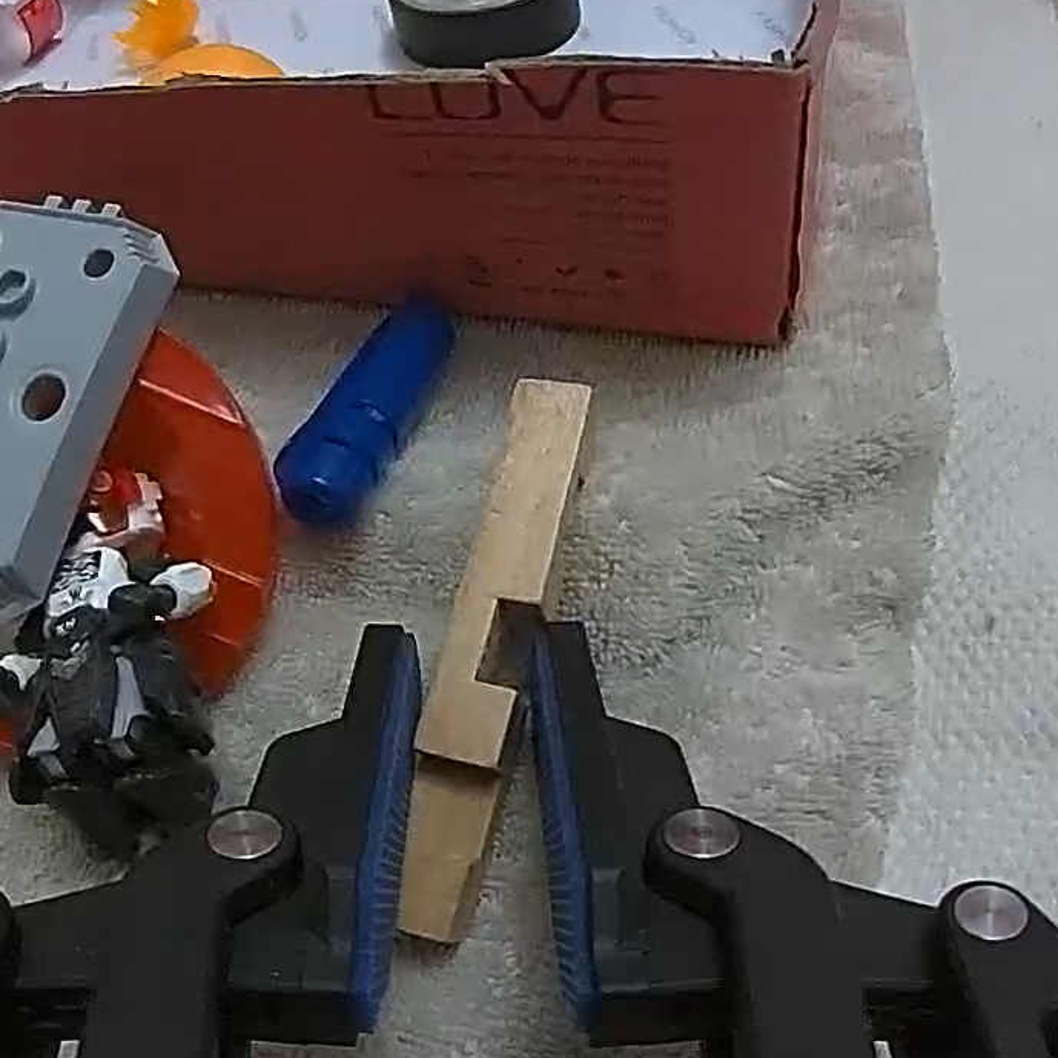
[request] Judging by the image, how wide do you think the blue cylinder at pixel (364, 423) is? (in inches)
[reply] 0.6 inches
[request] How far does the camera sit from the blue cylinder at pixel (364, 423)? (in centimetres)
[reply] 13.9 centimetres
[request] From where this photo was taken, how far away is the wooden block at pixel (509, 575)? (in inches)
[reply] 4.7 inches
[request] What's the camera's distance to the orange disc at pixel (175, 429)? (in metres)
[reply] 0.133 metres
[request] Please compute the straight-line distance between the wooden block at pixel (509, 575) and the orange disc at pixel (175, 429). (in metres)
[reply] 0.053 metres
